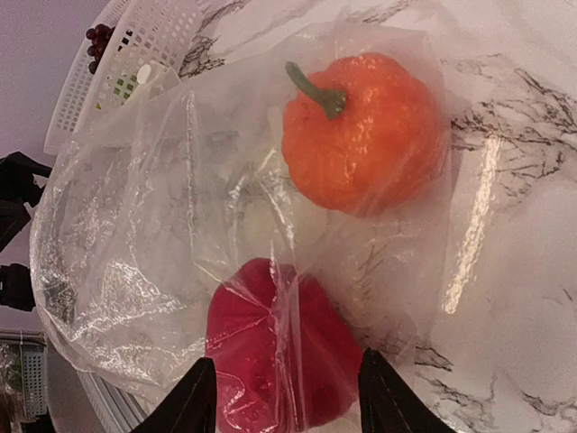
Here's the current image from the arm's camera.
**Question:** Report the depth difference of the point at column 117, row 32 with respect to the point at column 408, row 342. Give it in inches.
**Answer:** about 3.8in

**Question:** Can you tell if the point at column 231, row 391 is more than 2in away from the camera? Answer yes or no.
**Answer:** yes

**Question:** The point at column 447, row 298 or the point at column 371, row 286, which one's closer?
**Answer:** the point at column 447, row 298

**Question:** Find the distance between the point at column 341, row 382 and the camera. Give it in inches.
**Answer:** about 4.4in

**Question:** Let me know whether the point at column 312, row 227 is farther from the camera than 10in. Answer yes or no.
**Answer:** no

